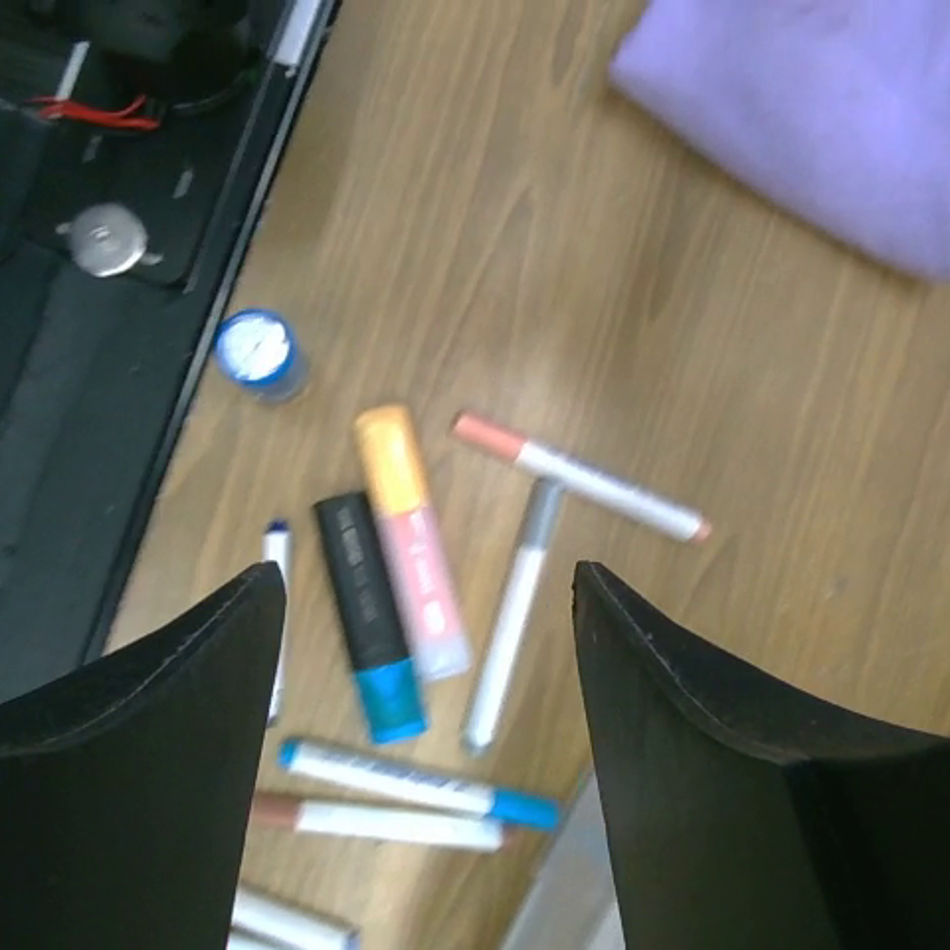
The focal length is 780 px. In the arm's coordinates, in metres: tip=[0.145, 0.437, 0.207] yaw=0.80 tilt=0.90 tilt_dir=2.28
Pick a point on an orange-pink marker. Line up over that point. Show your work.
Orange-pink marker: pixel (416, 539)
Where the gripper would land: (393, 537)
Offset right in the image ~ 0.010 m
Offset up in the image ~ -0.002 m
Image right, in the arm's axes = (cos(yaw), sin(yaw)) = (cos(0.80), sin(0.80)) = (0.697, 0.717)
Image up, in the arm's axes = (-sin(yaw), cos(yaw)) = (-0.717, 0.697)
Move = offset right * image right + offset up * image up = 0.010 * (0.697, 0.717) + (-0.002) * (-0.717, 0.697) = (0.008, 0.006) m
Target = tip + move = (0.145, 0.437) + (0.008, 0.006) = (0.153, 0.443) m
Length of the move = sqrt(0.008**2 + 0.006**2) = 0.010 m
Lined up before moving (within 0.02 m)? 0.010 < 0.02, so yes
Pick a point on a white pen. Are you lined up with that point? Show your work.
White pen: pixel (505, 616)
Where the gripper would land: (393, 537)
Offset right in the image ~ 0.049 m
Offset up in the image ~ -0.036 m
Image right, in the arm's axes = (cos(yaw), sin(yaw)) = (cos(0.80), sin(0.80)) = (0.697, 0.717)
Image up, in the arm's axes = (-sin(yaw), cos(yaw)) = (-0.717, 0.697)
Move = offset right * image right + offset up * image up = 0.049 * (0.697, 0.717) + (-0.036) * (-0.717, 0.697) = (0.060, 0.010) m
Target = tip + move = (0.145, 0.437) + (0.060, 0.010) = (0.205, 0.447) m
Length of the move = sqrt(0.060**2 + 0.010**2) = 0.061 m
Lined up (within 0.02 m)? 0.061 >= 0.02, so no
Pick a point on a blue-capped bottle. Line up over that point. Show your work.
Blue-capped bottle: pixel (258, 351)
Where the gripper would land: (393, 537)
Offset right in the image ~ -0.049 m
Offset up in the image ~ 0.069 m
Image right, in the arm's axes = (cos(yaw), sin(yaw)) = (cos(0.80), sin(0.80)) = (0.697, 0.717)
Image up, in the arm's axes = (-sin(yaw), cos(yaw)) = (-0.717, 0.697)
Move = offset right * image right + offset up * image up = -0.049 * (0.697, 0.717) + 0.069 * (-0.717, 0.697) = (-0.084, 0.013) m
Target = tip + move = (0.145, 0.437) + (-0.084, 0.013) = (0.061, 0.450) m
Length of the move = sqrt((-0.084)**2 + 0.013**2) = 0.085 m
Lined up before moving (within 0.02 m)? 0.085 >= 0.02, so no
